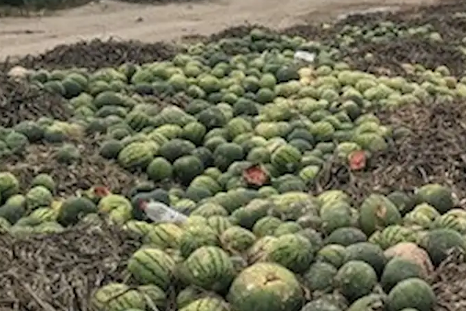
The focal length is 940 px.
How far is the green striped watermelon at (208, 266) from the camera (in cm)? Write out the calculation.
Edge pixels: (181, 269), (235, 269)
Actual span ≈ 25.2 cm
Span in the image = 235 - 181 = 54 px
Depth = focal length × actual span / span in the image = 940 × 25.2 / 54 = 438.7 cm
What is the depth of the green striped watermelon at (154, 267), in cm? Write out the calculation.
Edge pixels: (126, 267), (175, 267)
Actual span ≈ 23.9 cm
Span in the image = 175 - 126 = 49 px
Depth = focal length × actual span / span in the image = 940 × 23.9 / 49 = 458.5 cm
